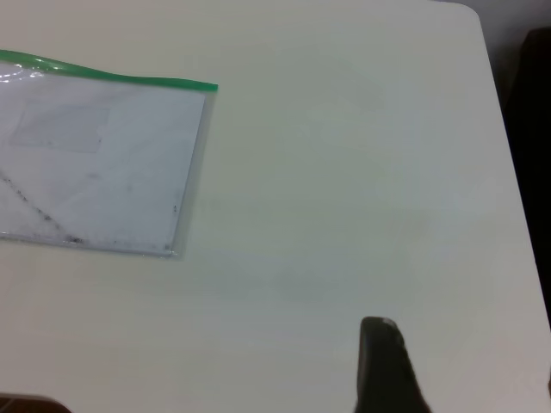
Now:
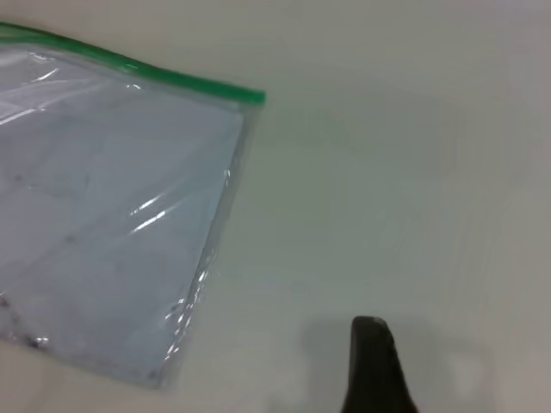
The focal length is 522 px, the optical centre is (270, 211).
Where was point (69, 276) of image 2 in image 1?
[94, 197]
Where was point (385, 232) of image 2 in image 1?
[319, 165]
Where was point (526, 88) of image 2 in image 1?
[404, 83]
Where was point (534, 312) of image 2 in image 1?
[425, 209]
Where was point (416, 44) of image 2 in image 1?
[330, 61]
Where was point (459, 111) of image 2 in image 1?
[362, 96]
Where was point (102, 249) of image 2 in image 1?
[119, 180]
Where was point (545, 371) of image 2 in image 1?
[437, 243]
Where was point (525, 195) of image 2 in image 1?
[411, 142]
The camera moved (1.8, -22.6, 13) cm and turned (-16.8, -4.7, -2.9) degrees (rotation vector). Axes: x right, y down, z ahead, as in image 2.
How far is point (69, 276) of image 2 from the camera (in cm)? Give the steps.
Match in image 1: (94, 197)
Lens distortion: small
With the camera's turn undone = (94, 197) rotated by (16.8, 4.7, 2.9) degrees = (137, 32)
Parallax in y = 32 - 276 = -244 px
Pixels from centre = 32 - 211 = -179 px
Depth = (focal length × move down - pixels from centre × move ahead) / parallax = (522 × (-22.6) - (-179) × 13) / (-244) = (-11797.2 - (-2327)) / (-244) = -9470.2 / (-244) = 38.8 cm
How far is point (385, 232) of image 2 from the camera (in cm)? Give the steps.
Match in image 1: (319, 165)
Lens distortion: small
With the camera's turn undone = (319, 165) rotated by (16.8, 4.7, 2.9) degrees = (375, 4)
Parallax in y = 4 - 232 = -228 px
Pixels from centre = 4 - 211 = -207 px
Depth = (focal length × move down - pixels from centre × move ahead) / parallax = (522 × (-22.6) - (-207) × 13) / (-228) = (-11797.2 - (-2691)) / (-228) = -9106.2 / (-228) = 39.9 cm
